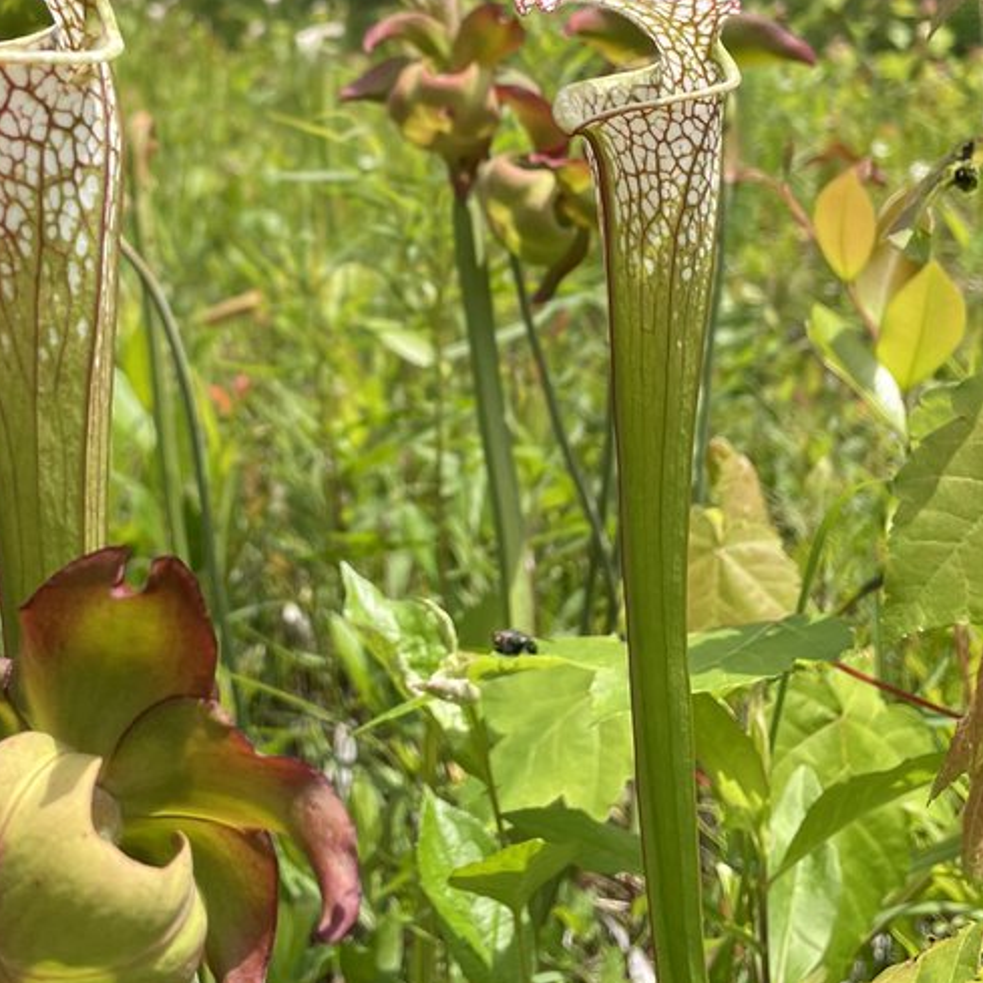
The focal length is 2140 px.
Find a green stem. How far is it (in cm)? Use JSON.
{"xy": [493, 425], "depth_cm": 83.1}
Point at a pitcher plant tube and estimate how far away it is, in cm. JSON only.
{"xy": [9, 179], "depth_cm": 41.4}
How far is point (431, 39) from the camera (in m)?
0.85
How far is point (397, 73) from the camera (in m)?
0.85
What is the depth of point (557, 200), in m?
0.84
